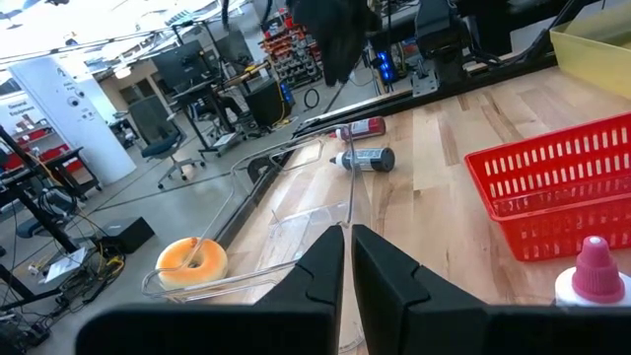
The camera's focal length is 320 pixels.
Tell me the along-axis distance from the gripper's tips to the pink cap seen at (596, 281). Approximately 1.1cm.
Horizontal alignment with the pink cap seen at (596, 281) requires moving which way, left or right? Right.
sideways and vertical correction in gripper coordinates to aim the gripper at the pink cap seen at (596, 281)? Right: 10.4cm / down: 2.8cm.
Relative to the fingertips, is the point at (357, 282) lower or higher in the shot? Lower.
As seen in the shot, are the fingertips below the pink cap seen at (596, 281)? No.
